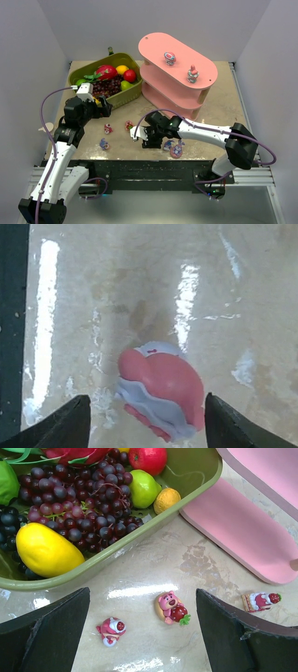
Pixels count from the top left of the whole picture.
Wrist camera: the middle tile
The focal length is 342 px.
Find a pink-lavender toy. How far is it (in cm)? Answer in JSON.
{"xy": [163, 391], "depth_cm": 16.0}
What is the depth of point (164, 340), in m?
0.212
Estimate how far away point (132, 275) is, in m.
0.201
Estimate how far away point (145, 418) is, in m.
0.166
